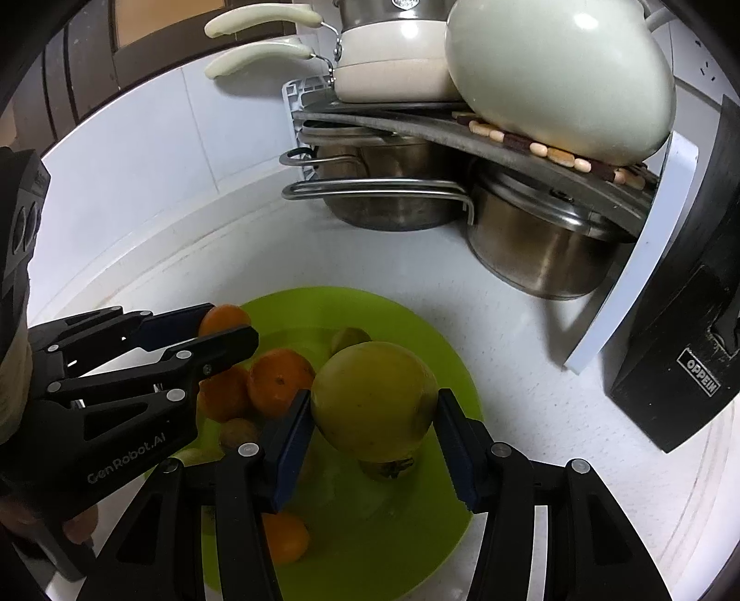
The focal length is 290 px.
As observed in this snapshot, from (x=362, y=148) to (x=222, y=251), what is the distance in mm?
209

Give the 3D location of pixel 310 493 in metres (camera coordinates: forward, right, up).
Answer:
(0.135, -0.035, -0.098)

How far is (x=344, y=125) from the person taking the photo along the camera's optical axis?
0.710ft

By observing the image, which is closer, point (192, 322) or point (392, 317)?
point (192, 322)

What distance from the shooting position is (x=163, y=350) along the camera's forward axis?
212 mm

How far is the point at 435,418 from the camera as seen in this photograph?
10.4cm

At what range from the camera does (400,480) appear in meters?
0.133

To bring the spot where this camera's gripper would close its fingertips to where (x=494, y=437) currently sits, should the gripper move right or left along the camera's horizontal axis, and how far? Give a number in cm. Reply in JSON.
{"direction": "right", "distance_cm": 7.1}

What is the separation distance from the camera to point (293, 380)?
0.145 meters

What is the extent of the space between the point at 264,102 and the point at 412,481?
0.435m

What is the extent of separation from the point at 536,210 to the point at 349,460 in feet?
0.654

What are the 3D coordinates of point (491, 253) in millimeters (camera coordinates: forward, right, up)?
(226, 101, 56)

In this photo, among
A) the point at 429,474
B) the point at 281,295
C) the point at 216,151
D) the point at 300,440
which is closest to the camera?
the point at 300,440

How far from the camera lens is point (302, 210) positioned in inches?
13.67

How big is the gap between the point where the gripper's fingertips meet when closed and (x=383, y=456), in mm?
36

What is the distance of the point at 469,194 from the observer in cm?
22.1

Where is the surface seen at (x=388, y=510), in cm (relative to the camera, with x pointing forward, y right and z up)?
(12.3, 0.8, -9.9)

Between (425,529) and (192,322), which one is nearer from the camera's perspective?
(425,529)

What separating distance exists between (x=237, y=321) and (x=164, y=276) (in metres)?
0.248

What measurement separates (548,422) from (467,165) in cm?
23.0

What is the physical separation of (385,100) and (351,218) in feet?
0.442

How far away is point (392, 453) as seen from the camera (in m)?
0.096

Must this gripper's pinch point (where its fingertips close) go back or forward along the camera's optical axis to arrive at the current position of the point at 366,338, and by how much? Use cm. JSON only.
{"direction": "forward", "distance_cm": 4.3}

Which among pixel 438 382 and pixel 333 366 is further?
pixel 438 382

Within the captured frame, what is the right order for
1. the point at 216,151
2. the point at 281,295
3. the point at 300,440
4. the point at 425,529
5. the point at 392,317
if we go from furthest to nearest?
the point at 216,151 > the point at 281,295 > the point at 392,317 > the point at 425,529 > the point at 300,440

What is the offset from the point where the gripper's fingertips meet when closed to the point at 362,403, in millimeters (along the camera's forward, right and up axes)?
(-38, -5, 8)

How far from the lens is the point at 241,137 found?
0.974 ft
